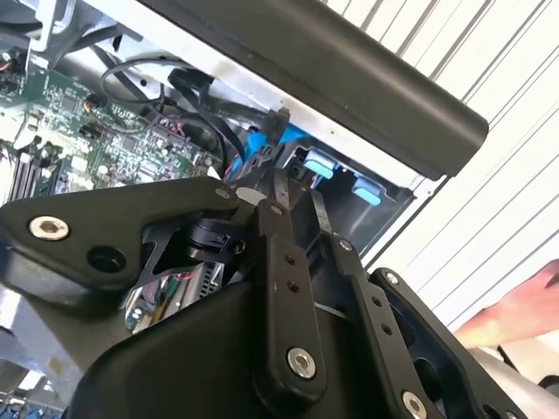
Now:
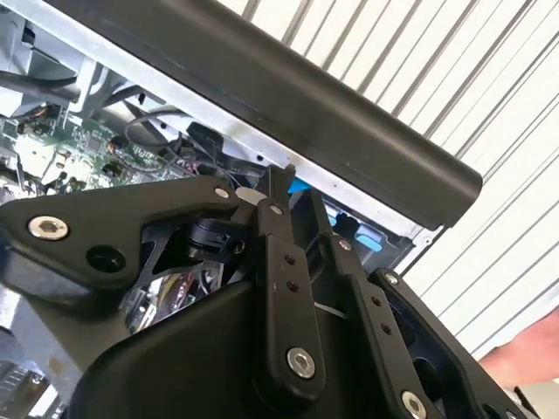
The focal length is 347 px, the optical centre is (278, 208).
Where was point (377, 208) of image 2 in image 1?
[378, 157]
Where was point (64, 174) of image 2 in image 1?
[38, 138]
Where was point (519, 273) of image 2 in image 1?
[510, 234]
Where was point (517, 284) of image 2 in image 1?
[508, 245]
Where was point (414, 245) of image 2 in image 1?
[415, 197]
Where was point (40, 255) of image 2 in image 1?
on the gripper
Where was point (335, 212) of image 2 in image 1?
[331, 164]
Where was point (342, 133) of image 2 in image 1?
[341, 72]
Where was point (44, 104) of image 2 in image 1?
[7, 57]
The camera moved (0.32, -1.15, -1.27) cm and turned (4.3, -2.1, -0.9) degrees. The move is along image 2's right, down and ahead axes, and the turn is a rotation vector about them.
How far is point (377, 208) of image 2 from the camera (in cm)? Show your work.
Same point in image 1: (378, 157)
Lens distortion: small
Corrected for the turn = (378, 157) rotated by (-4.3, 2.1, 0.9) degrees = (392, 185)
Disparity in y = 185 - 208 = -23 px
Pixels from centre = 185 - 208 = -23 px
Depth = (focal length * move down - pixels from centre * move ahead) / disparity = (347 * (-1.15) - (-23) * (-1.27)) / (-23) = (-399.05 - 29.21) / (-23) = -428.26 / (-23) = 18.6 cm
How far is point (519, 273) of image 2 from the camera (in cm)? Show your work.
Same point in image 1: (510, 234)
Lens distortion: small
Corrected for the turn = (510, 234) rotated by (-4.3, 2.1, 0.9) degrees = (530, 265)
Disparity in x = 530 - 519 = 11 px
Pixels from centre = 530 - 278 = 252 px
Depth = (focal length * move right - pixels from centre * move ahead) / disparity = (347 * 0.32 - 252 * (-1.27)) / 11 = (111.04 - (-320.04)) / 11 = 431.08 / 11 = 39.2 cm
